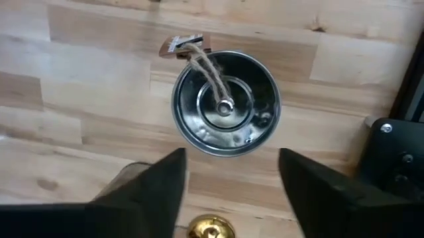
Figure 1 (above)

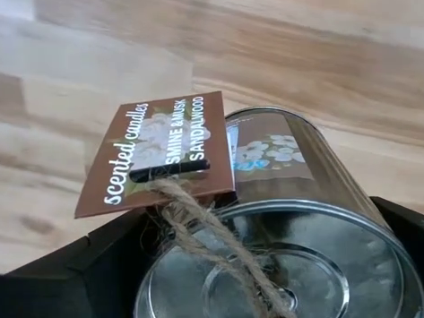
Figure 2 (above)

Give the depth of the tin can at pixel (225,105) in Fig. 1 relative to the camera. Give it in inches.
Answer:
5.7 inches
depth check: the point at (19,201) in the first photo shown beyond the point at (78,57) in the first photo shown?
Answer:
yes
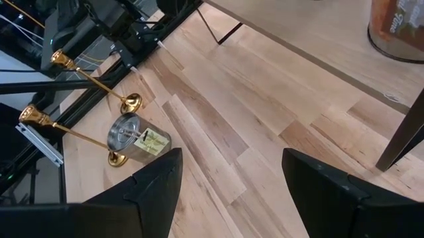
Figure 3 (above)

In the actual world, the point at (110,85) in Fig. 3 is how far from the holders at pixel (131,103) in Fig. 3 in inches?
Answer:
5.9 inches
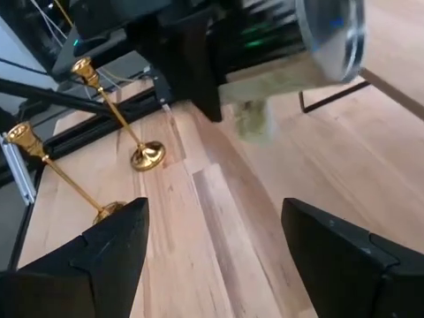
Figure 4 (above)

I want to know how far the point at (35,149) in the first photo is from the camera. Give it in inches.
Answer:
11.4 inches
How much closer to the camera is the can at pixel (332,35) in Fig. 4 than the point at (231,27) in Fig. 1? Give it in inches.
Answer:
2.9 inches
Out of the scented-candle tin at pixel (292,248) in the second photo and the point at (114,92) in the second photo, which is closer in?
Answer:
the scented-candle tin at pixel (292,248) in the second photo
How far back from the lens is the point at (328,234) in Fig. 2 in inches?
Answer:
2.8 inches
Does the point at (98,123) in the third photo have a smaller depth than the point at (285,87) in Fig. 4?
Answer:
no
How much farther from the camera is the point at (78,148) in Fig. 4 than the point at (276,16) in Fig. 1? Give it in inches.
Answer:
15.8 inches
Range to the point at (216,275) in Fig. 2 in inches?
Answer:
3.1 inches
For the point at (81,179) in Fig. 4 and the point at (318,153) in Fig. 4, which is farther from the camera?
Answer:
the point at (81,179) in Fig. 4
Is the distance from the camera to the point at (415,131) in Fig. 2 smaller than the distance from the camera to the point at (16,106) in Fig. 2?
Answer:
yes
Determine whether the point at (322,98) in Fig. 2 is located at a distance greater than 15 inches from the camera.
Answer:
no
